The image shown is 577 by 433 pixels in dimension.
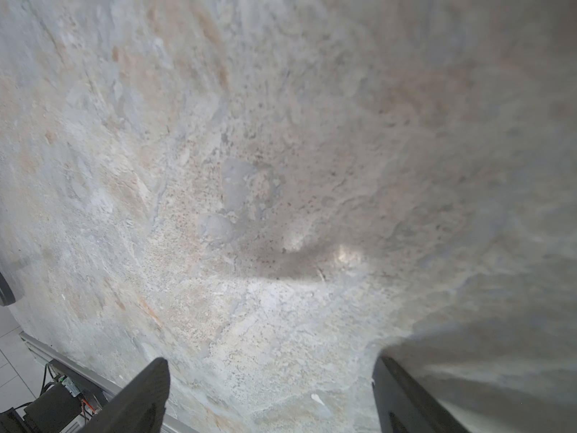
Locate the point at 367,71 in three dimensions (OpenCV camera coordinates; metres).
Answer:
(0.019, -0.034, 0.063)

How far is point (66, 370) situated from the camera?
0.389 m

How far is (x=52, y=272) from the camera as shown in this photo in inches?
9.79

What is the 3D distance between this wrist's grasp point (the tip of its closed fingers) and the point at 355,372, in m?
0.034

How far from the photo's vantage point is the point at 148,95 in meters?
0.098

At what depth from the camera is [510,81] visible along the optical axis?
0.054m

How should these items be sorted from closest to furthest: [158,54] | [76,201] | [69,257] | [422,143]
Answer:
[422,143]
[158,54]
[76,201]
[69,257]

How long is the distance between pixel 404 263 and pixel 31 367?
36.14 inches

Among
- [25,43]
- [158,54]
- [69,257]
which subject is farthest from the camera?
[69,257]

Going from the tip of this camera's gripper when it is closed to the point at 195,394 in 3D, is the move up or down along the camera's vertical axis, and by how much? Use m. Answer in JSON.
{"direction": "down", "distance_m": 0.081}

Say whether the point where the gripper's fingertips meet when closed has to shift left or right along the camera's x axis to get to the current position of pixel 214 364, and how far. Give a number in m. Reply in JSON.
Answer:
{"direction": "left", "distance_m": 0.044}

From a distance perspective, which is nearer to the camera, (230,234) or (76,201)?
(230,234)

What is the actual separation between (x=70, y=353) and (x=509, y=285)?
536 millimetres

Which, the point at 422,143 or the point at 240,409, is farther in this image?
the point at 240,409

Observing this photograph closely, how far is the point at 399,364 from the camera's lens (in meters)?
0.089

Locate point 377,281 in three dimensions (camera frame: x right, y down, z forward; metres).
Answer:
(0.029, 0.020, 0.082)

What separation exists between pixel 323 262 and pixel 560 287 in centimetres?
5.9

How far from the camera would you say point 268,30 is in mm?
70

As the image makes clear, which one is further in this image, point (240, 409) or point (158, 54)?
point (240, 409)

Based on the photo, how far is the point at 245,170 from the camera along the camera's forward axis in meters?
0.090

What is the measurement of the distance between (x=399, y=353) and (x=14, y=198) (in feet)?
1.106

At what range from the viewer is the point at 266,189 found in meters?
0.089

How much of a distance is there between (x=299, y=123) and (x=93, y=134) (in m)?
0.119

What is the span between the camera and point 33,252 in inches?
10.04

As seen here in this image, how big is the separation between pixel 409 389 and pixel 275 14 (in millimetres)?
108

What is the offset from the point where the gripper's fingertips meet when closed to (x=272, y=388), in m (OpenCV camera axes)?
(-0.004, 0.037, 0.040)

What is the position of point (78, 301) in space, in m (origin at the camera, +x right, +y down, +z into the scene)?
(-0.227, 0.085, 0.244)
